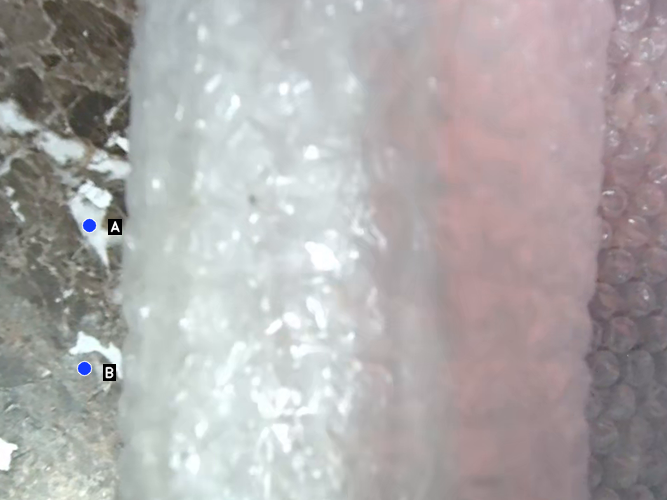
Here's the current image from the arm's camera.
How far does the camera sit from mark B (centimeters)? 12.8
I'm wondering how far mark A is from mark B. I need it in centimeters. 3.7
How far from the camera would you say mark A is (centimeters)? 13.4
